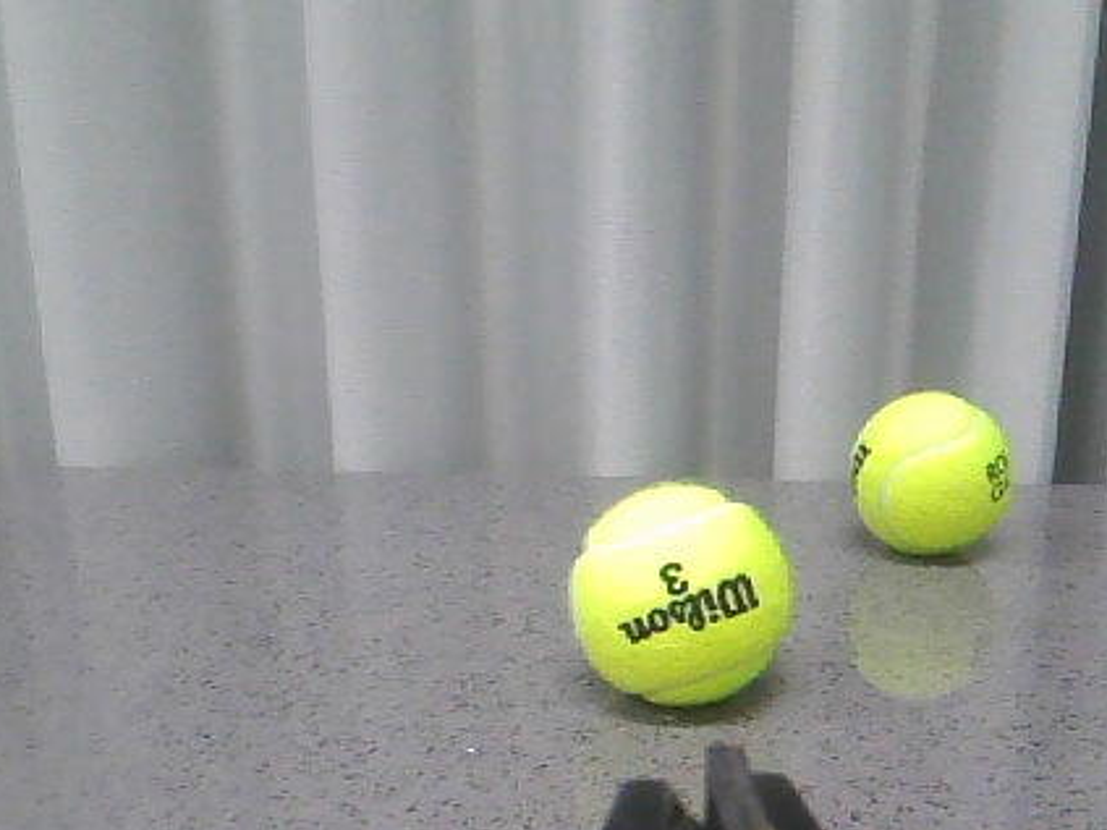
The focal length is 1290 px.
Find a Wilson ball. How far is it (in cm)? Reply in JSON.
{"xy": [681, 593], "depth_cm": 36.4}
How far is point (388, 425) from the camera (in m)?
0.666
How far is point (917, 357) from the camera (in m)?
0.660
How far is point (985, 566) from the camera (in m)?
0.532
